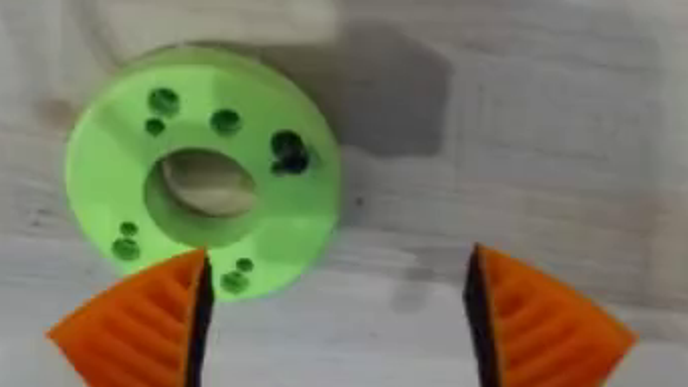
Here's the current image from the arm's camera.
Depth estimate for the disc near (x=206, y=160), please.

Somewhere near 24.9 cm.

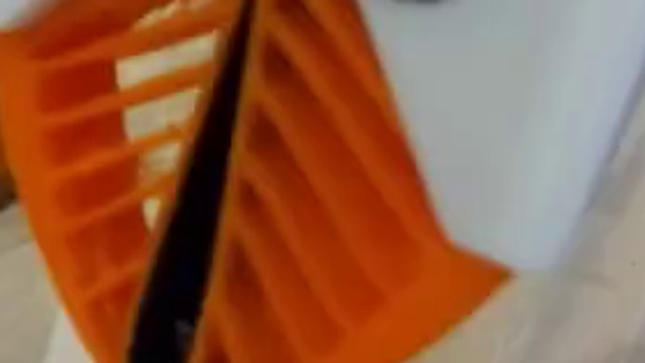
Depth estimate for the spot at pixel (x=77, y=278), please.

Somewhere near 13.9 cm.

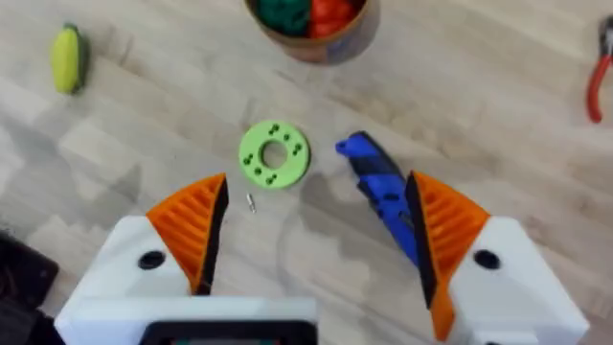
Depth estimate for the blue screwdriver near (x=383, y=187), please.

Somewhere near 41.0 cm.

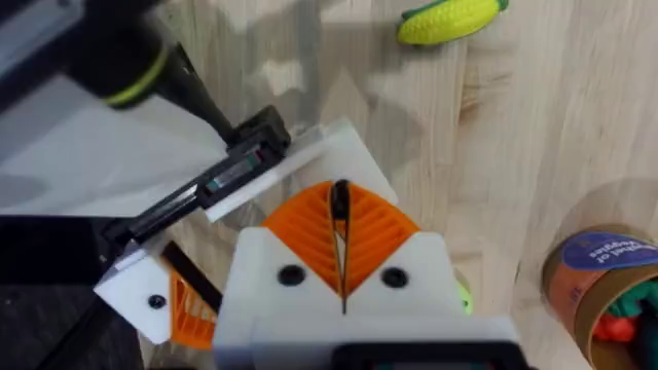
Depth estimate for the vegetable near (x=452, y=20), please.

Somewhere near 31.0 cm.

